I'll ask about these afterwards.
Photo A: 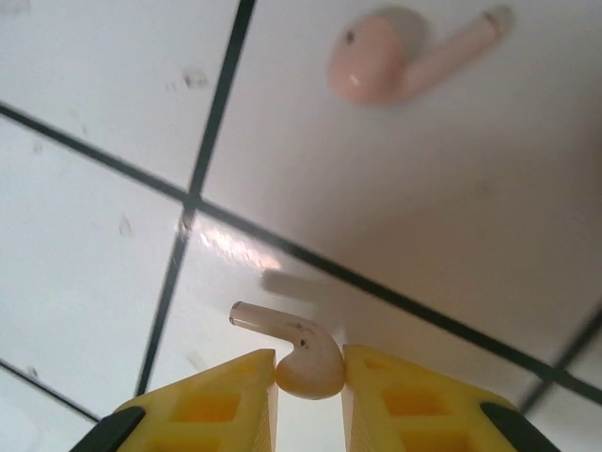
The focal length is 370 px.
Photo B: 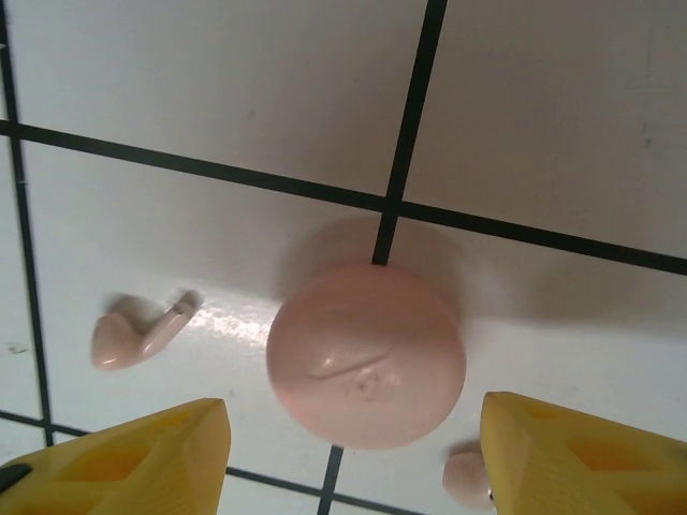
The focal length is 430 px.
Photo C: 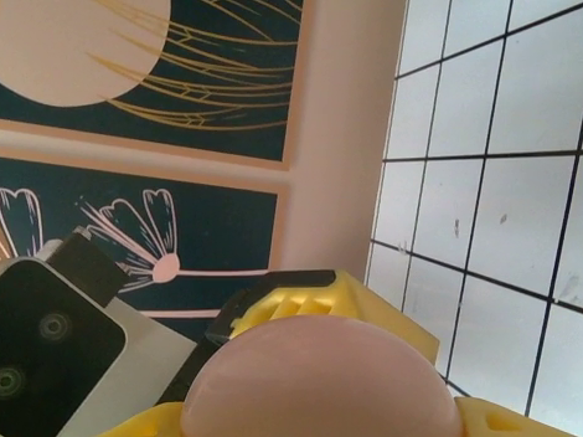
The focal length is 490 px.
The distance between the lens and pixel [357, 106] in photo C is 676 millimetres.
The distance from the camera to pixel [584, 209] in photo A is 75 millimetres.
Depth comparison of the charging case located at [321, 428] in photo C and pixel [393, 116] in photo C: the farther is pixel [393, 116] in photo C.
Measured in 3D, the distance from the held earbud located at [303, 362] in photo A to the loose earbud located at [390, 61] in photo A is 70 millimetres.
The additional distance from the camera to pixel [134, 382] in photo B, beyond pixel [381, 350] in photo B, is 38 millimetres.
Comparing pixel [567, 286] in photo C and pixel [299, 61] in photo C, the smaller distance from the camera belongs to pixel [567, 286] in photo C.
